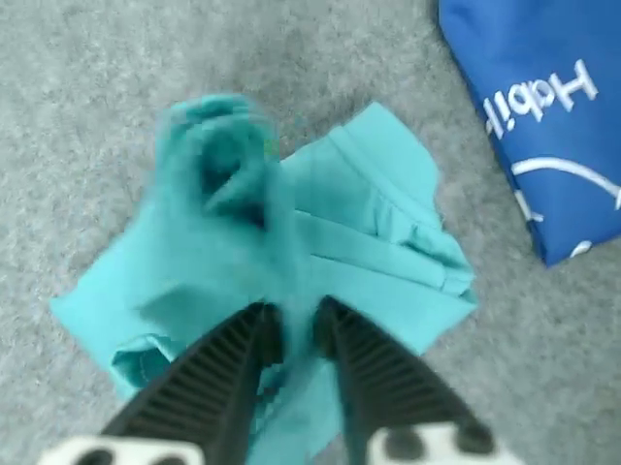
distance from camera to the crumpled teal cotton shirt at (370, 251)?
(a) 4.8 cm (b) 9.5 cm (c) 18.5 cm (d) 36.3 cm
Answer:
c
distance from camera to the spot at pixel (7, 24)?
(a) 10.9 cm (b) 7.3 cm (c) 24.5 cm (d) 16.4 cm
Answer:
c
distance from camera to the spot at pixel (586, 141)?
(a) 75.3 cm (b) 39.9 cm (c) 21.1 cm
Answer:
c
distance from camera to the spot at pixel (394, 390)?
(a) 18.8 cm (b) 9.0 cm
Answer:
b
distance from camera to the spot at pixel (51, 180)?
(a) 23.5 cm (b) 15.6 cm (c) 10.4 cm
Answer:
a
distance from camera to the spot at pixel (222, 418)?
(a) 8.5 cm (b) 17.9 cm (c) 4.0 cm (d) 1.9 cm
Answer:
a
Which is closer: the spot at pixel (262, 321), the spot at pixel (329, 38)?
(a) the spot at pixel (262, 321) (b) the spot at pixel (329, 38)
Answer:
a
